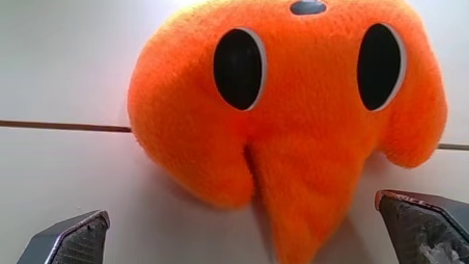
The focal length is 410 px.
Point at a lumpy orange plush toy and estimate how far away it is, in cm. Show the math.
Pixel: (270, 89)
Opposite edges: (209, 1), (359, 171)
Size in pixels = √((359 − 209)² + (171 − 1)²) = 227 px
Real size ≈ 6.2 cm
Depth = focal length × real size ÷ size in pixels = 410 × 6.2 ÷ 227 = 11.2 cm
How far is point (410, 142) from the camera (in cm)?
11.7
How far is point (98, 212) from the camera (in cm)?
10.0
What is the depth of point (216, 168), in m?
0.113
